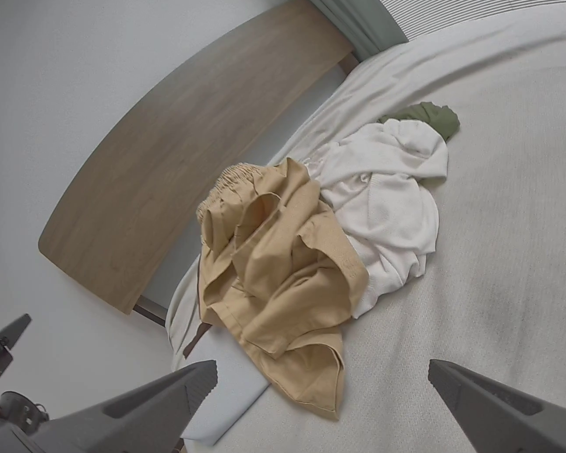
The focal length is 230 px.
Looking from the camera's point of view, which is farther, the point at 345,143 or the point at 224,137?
the point at 224,137

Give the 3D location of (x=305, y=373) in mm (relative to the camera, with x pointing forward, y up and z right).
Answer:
(182, -133, 17)

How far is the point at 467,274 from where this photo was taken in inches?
5.50

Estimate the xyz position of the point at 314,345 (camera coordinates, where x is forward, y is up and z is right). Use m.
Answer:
(0.192, -0.110, 0.027)

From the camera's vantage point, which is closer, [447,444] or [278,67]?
[447,444]

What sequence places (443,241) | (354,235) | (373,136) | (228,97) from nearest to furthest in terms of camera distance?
1. (443,241)
2. (354,235)
3. (373,136)
4. (228,97)

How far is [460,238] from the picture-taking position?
16.1 cm

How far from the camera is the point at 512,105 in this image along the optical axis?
0.182m

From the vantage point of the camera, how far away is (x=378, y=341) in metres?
0.165

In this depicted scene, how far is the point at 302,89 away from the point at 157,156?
1.989 ft

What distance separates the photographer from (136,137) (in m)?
0.663

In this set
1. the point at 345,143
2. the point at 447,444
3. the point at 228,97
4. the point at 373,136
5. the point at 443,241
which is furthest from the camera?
the point at 228,97

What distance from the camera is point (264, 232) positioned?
246mm

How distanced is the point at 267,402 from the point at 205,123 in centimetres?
80.1

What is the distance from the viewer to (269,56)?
0.814 m

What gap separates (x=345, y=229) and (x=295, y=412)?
0.190 m

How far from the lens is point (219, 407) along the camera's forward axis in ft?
0.730

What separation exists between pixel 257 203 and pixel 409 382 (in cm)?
23.6

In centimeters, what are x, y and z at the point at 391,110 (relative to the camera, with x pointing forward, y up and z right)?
(39.6, 23.6, 20.7)

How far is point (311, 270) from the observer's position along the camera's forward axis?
0.209m

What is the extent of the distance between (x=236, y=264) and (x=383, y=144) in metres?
0.232

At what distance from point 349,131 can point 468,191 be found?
33.6cm
